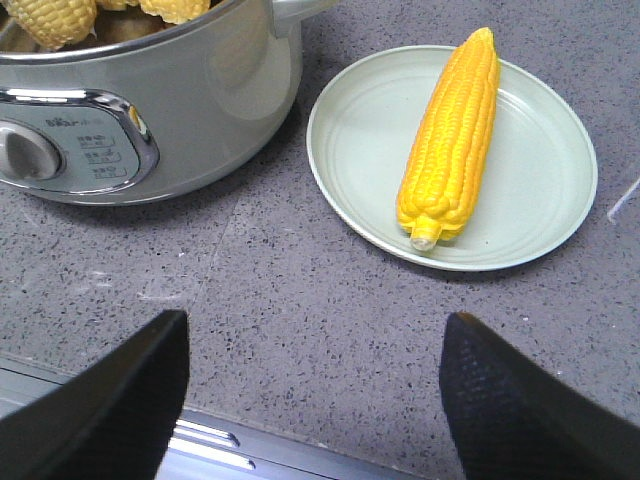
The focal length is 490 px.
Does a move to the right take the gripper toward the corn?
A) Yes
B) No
A

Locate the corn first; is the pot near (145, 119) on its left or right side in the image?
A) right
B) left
B

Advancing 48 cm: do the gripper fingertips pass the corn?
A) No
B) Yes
B

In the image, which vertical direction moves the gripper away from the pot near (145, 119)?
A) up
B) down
B

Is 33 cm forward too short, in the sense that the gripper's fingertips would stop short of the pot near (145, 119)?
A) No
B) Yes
A

